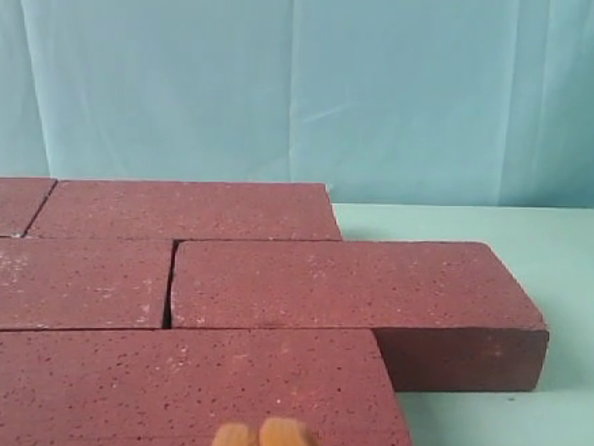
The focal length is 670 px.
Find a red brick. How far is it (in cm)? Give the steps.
Location: (84, 208)
Endpoints: (44, 207), (333, 213)
Apparent size = √((333 - 44)² + (213 - 207)²) = 289 px
Physical size ≈ 23.5 cm
Depth = focal length × physical size / apparent size = 670 × 23.5 / 289 = 54.5 cm
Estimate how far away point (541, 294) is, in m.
0.543
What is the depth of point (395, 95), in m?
0.644
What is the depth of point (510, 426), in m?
0.408
